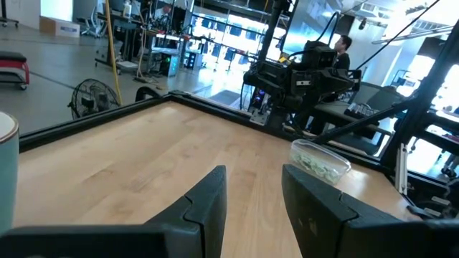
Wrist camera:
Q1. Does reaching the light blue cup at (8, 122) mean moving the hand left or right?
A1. Left, as far as I can tell.

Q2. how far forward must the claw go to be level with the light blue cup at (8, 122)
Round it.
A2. The light blue cup at (8, 122): 10 cm.

